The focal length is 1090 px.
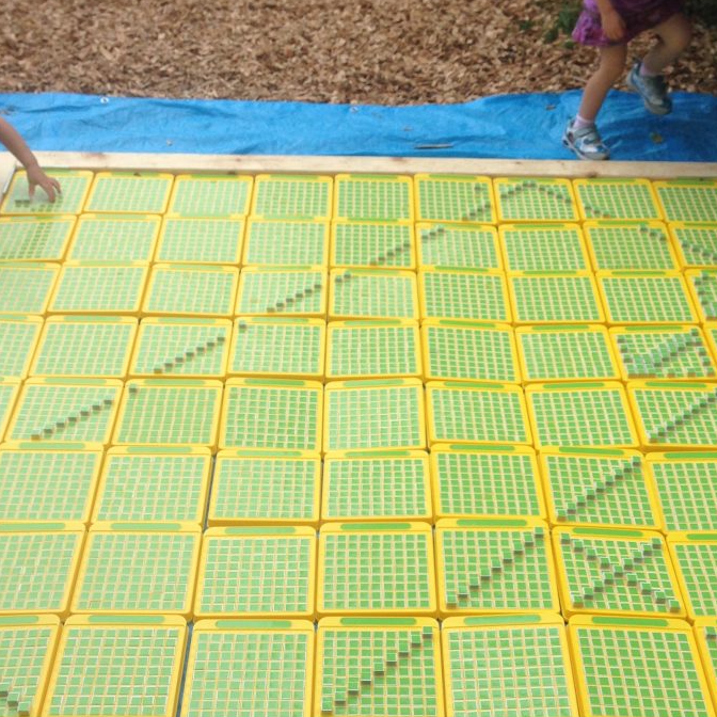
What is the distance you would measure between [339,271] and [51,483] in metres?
1.24

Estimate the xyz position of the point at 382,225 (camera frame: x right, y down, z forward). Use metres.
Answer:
(0.09, -0.47, 3.90)

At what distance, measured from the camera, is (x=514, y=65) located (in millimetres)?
5076

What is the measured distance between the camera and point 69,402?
318cm

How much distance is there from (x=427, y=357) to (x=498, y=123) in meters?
1.55

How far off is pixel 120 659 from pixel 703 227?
8.31 ft

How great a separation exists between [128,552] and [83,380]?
26.8 inches

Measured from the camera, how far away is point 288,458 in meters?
3.04

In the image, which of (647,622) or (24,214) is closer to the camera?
(647,622)

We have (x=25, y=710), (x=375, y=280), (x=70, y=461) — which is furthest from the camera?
(x=375, y=280)

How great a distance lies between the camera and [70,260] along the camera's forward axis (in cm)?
369

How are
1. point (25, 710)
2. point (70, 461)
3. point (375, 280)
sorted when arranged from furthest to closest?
point (375, 280) > point (70, 461) > point (25, 710)

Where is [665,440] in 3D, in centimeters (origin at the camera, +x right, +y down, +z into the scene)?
(88, 23, 310)

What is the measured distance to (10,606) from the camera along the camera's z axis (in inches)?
104

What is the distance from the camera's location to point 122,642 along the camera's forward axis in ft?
8.43

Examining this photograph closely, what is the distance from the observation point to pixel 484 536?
282 cm

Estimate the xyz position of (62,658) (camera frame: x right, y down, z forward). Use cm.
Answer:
(-70, 71, 253)

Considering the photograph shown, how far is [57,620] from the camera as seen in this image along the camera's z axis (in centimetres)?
261

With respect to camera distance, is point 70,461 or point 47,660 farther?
point 70,461

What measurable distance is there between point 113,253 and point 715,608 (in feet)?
7.36

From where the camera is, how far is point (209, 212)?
12.9ft

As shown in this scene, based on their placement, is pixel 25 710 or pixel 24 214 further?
pixel 24 214

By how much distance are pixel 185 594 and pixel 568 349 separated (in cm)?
144
